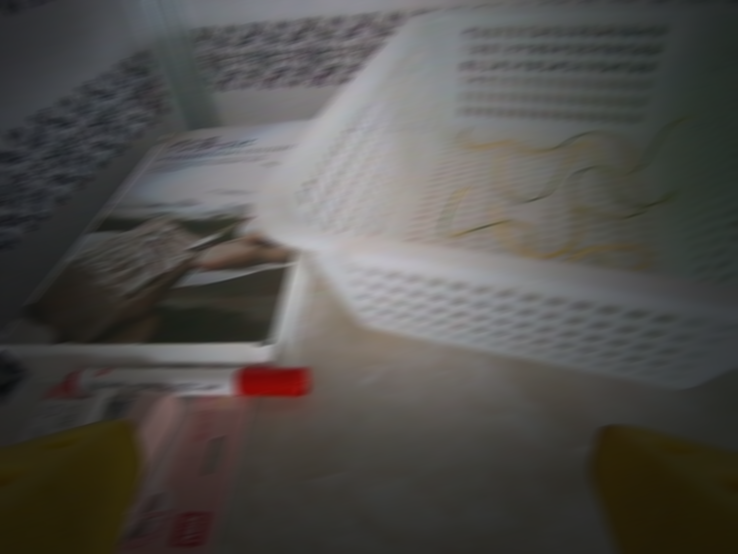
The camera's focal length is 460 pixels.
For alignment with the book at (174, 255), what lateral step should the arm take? Left: 12.9 cm
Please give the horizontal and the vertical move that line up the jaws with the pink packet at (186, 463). Left: 9.2 cm and down: 11.5 cm
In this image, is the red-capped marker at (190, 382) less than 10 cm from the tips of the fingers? No
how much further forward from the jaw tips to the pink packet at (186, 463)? About 9.8 cm
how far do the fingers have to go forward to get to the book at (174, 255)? About 21.2 cm
